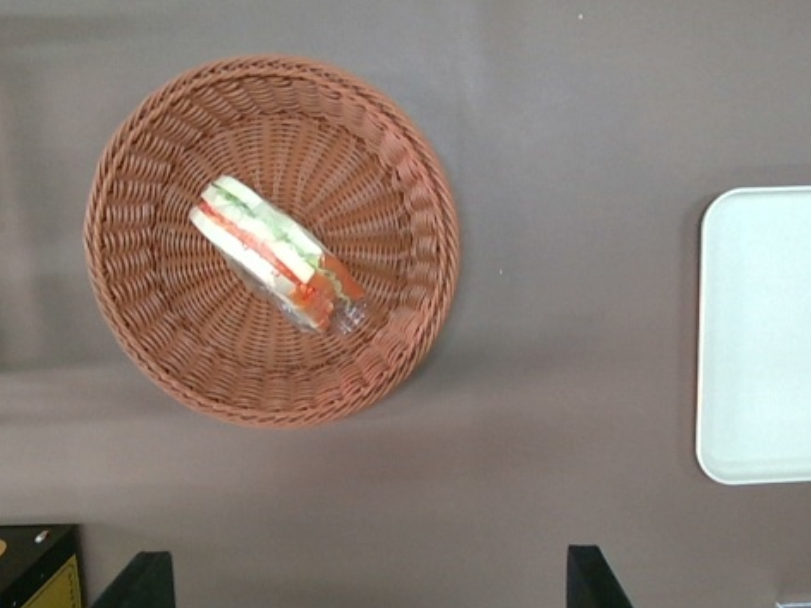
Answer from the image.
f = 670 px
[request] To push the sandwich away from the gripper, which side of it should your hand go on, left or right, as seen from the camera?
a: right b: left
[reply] a
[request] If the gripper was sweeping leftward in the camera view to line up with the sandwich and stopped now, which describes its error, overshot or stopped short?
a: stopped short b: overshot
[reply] a
